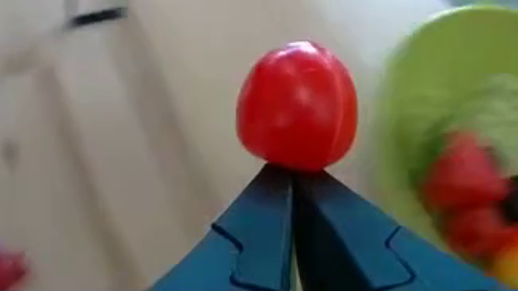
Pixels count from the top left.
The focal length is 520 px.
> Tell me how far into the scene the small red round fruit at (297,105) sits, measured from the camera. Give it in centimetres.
Roughly 10.0 centimetres from the viewpoint.
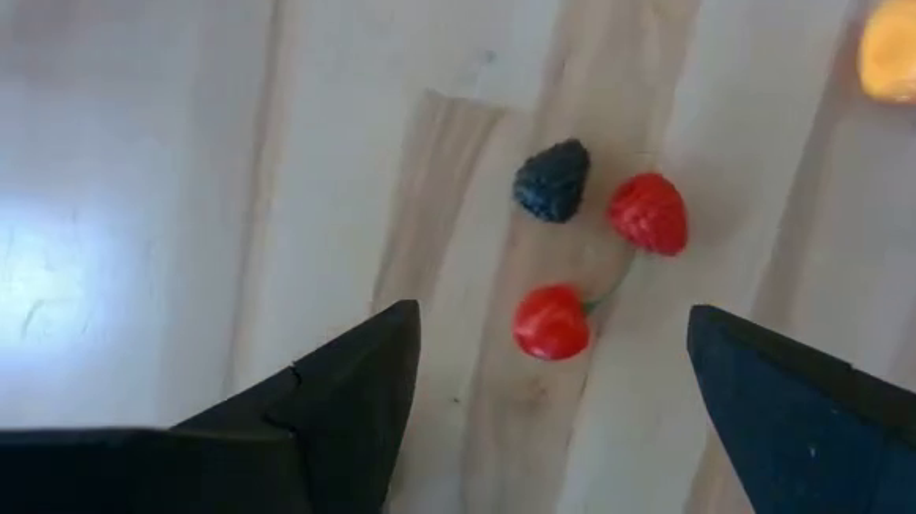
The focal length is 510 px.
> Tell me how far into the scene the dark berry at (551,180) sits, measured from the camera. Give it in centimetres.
Roughly 16.1 centimetres from the viewpoint.
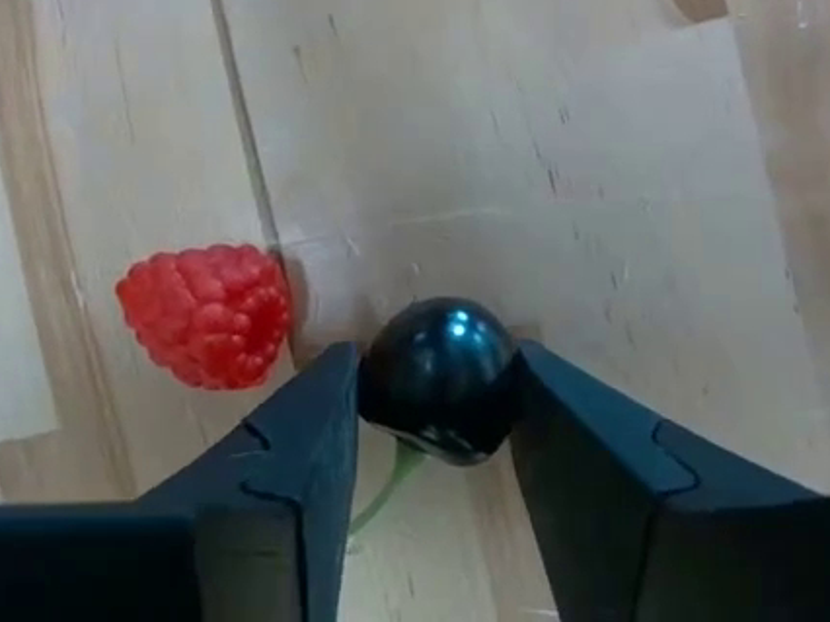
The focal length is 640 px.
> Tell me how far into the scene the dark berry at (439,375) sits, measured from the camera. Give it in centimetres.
Roughly 9.2 centimetres from the viewpoint.
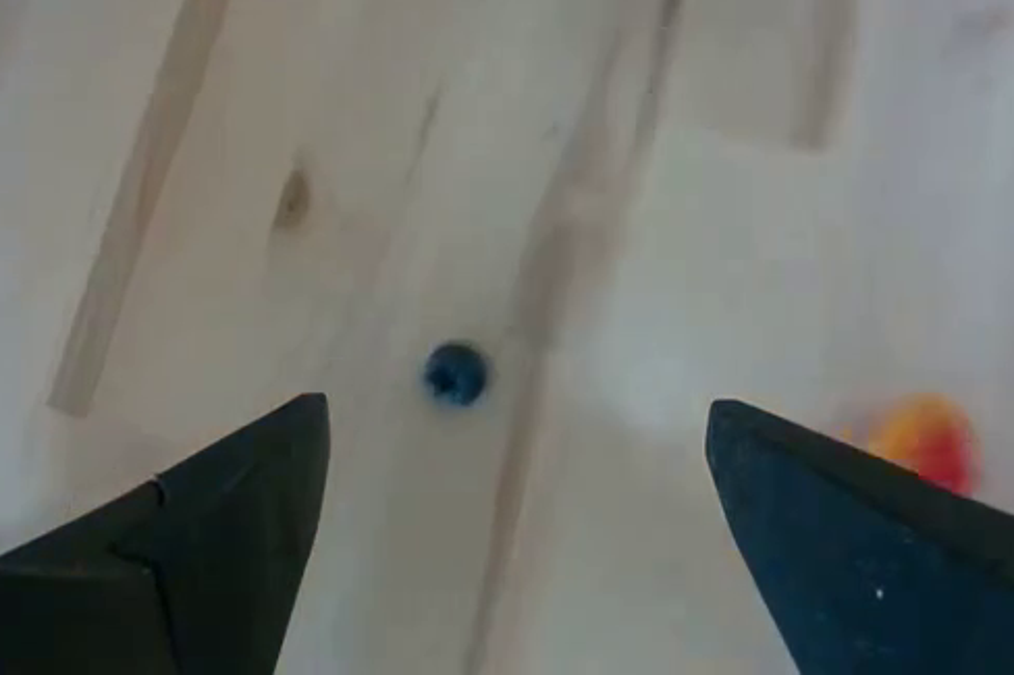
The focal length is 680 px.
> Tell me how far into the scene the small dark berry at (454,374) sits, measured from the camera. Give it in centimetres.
Roughly 16.0 centimetres from the viewpoint.
